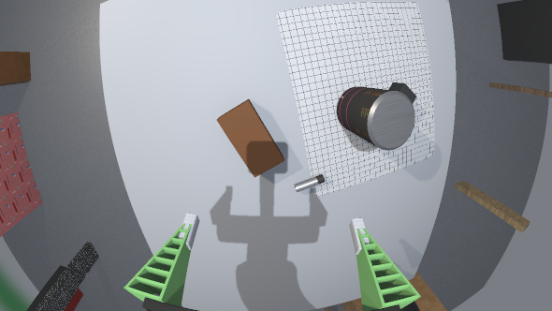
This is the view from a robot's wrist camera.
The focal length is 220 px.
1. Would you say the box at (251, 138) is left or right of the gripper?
left
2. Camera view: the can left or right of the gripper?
right
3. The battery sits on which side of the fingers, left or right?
right
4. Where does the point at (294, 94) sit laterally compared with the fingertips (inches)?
right: 1.0 inches
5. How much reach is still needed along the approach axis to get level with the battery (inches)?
7.0 inches
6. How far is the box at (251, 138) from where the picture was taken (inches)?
12.5 inches
